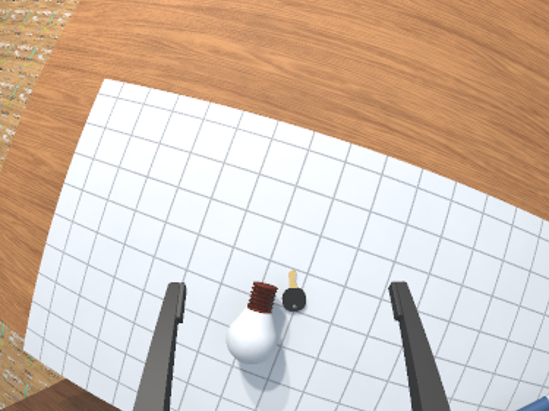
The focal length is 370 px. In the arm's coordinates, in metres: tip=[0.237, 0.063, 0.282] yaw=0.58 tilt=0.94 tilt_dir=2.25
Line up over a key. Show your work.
Key: at (293, 294)
Spot straight below the gripper: (304, 261)
Offset right in the image ~ -0.011 m
Offset up in the image ~ -0.033 m
Image right, in the arm's axes = (cos(yaw), sin(yaw)) = (cos(0.58), sin(0.58)) = (0.836, 0.548)
Image up, in the arm's axes = (-sin(yaw), cos(yaw)) = (-0.548, 0.836)
Move = offset right * image right + offset up * image up = -0.011 * (0.836, 0.548) + (-0.033) * (-0.548, 0.836) = (0.009, -0.034) m
Goal = tip + move = (0.237, 0.063) + (0.009, -0.034) = (0.246, 0.029) m
Length of the move = sqrt(0.009**2 + (-0.034)**2) = 0.035 m
Already lined up (within 0.02 m)? 0.035 >= 0.02, so no
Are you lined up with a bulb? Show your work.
Bulb: at (255, 328)
Spot straight below the gripper: (304, 261)
Offset right in the image ~ -0.044 m
Offset up in the image ~ -0.061 m
Image right, in the arm's axes = (cos(yaw), sin(yaw)) = (cos(0.58), sin(0.58)) = (0.836, 0.548)
Image up, in the arm's axes = (-sin(yaw), cos(yaw)) = (-0.548, 0.836)
Move = offset right * image right + offset up * image up = -0.044 * (0.836, 0.548) + (-0.061) * (-0.548, 0.836) = (-0.003, -0.075) m
Goal = tip + move = (0.237, 0.063) + (-0.003, -0.075) = (0.234, -0.012) m
Length of the move = sqrt((-0.003)**2 + (-0.075)**2) = 0.075 m
Lined up (within 0.02 m)? 0.075 >= 0.02, so no
